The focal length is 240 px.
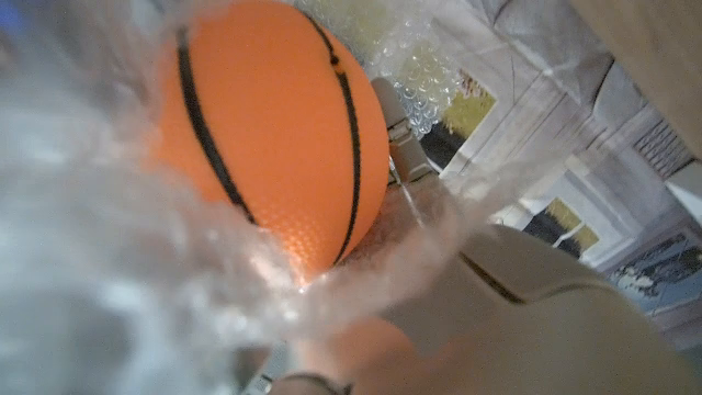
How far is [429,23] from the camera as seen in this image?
0.362 meters

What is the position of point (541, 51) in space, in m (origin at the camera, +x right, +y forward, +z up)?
(0.285, 0.356, 0.205)

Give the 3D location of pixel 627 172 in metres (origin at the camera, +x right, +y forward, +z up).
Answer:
(0.473, 0.410, 0.048)

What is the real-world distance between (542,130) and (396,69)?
24.7 centimetres

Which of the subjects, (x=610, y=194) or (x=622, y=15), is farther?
(x=610, y=194)

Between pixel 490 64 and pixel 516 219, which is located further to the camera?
pixel 516 219

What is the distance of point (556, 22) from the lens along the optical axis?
345mm

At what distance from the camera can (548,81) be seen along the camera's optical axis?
36.6cm

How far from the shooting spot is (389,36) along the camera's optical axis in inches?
14.72

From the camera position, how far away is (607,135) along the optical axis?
38.8 cm

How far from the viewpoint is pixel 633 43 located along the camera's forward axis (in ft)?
0.985

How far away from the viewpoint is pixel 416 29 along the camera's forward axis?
0.366 m

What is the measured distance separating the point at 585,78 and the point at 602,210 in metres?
0.220

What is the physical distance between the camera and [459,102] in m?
0.382

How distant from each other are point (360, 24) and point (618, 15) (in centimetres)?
31.4

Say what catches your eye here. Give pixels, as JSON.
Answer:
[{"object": "ball", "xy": [274, 132]}]

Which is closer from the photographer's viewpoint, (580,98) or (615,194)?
(580,98)

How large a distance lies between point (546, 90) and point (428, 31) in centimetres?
19.8
